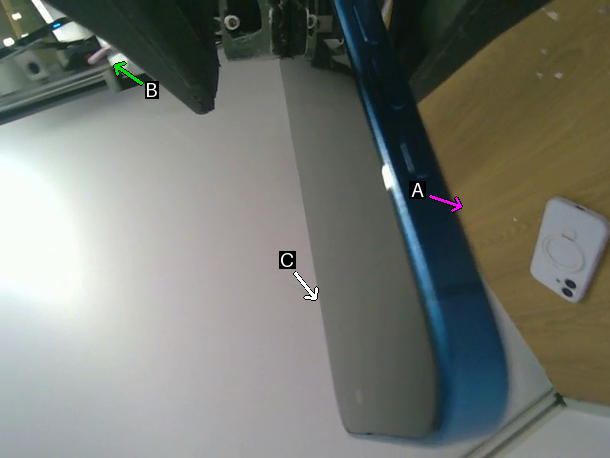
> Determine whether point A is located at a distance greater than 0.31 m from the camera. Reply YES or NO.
YES
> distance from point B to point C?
around 0.501 m
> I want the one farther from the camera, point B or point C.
point C
